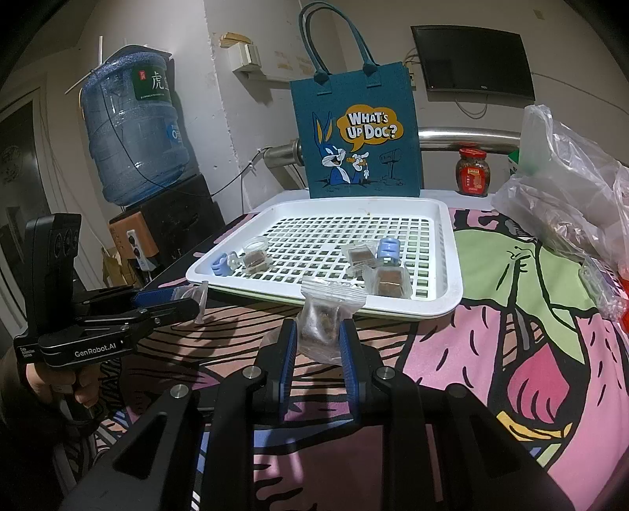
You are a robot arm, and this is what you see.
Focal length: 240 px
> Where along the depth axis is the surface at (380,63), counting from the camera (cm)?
113.3 cm or so.
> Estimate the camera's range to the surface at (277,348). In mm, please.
It's 94 mm away.
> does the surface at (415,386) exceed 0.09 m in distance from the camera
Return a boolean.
false
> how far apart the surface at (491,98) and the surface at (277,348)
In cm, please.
Roughly 176.4 cm in a straight line.
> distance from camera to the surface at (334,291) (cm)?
It's roughly 14.8 cm from the lens.
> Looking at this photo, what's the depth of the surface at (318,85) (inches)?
The depth is 16.7 in.
